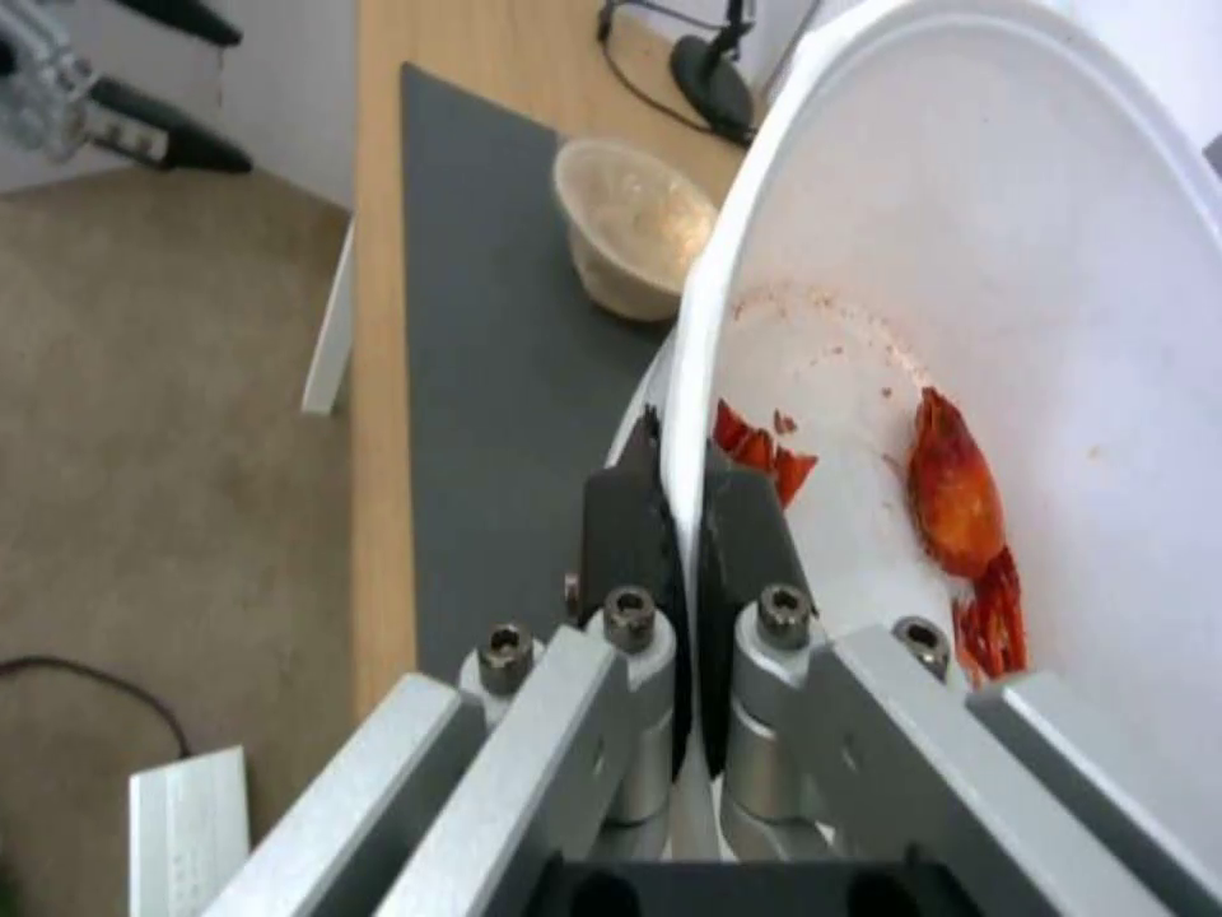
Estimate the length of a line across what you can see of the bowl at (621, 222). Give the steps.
Actual size ≈ 13.5 cm
Edge pixels: (590, 295), (650, 155)
Apparent size = √((650 − 590)² + (295 − 155)²) = 152 px
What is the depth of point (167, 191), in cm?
125.2
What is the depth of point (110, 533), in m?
0.976
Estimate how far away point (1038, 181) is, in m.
0.177
